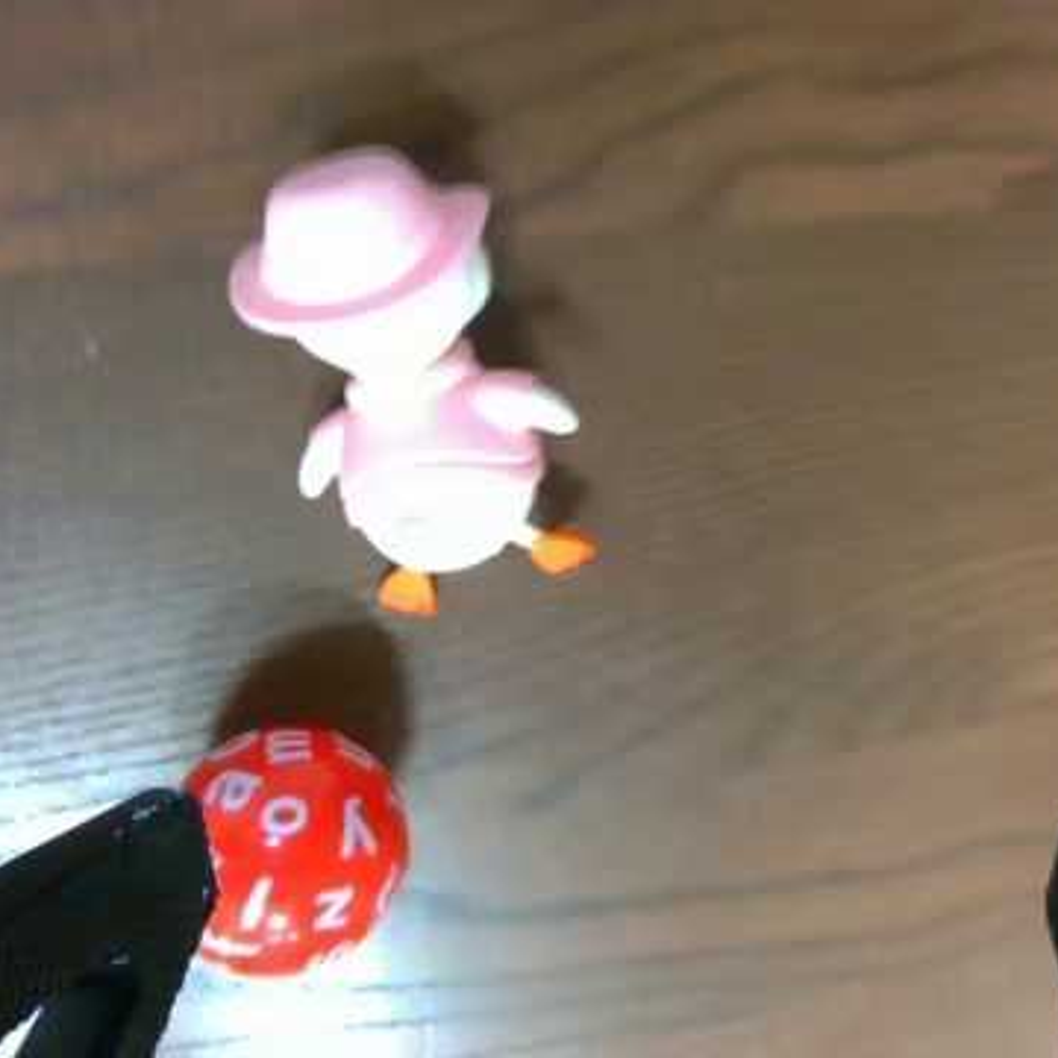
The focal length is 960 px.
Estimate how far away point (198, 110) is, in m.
0.242
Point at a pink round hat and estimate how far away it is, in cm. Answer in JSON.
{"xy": [368, 236], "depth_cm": 21.2}
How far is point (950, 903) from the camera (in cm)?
35.5
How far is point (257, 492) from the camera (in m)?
0.264
